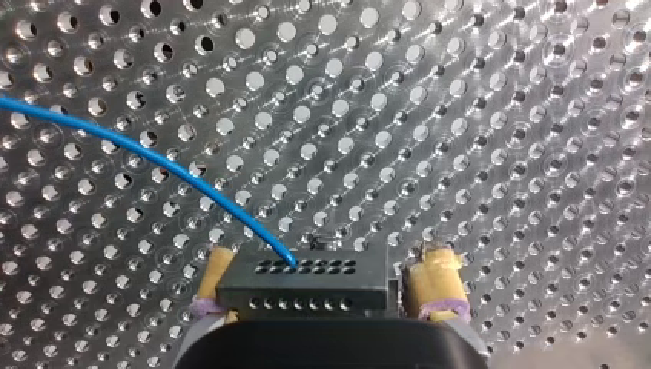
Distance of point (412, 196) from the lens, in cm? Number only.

25.9

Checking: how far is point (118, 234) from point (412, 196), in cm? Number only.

16.6

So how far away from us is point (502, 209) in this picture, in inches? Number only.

10.5

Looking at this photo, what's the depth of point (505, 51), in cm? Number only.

23.0

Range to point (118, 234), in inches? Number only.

10.2

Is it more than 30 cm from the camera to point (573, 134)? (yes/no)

No

